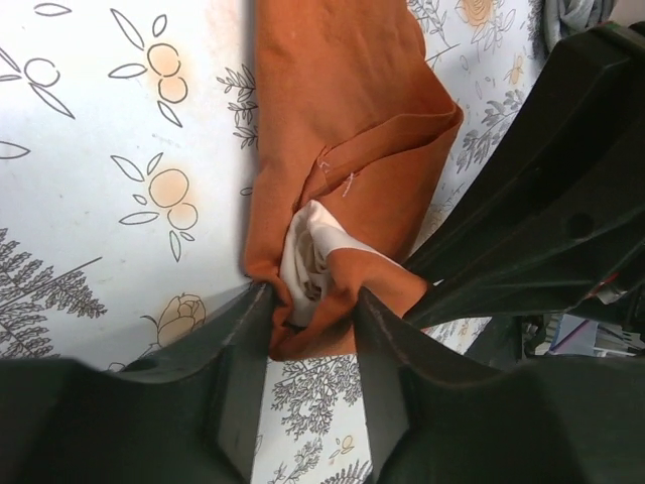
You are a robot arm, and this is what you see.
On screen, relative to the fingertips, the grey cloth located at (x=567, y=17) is higher.
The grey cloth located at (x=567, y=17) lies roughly 27.6 cm from the fingertips.
